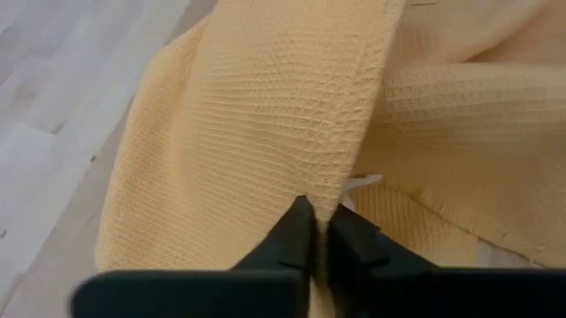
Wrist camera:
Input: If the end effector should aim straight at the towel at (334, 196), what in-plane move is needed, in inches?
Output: Right 0.2 inches, up 0.5 inches.
